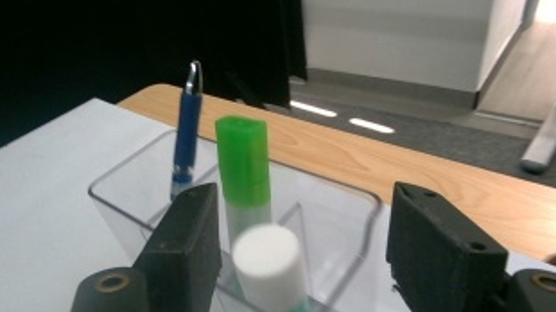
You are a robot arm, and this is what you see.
Q1. To grasp the green cap, what opening width is needed (millimeters)? Return JSON.
A1. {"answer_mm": 22}

Q2. which one is more distant the green cap or the blue pen
Return JSON.
A2. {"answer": "blue pen"}

Q3. how long is the green cap actually, not in the image
Report lengths in millimeters. Return JSON.
A3. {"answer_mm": 42}

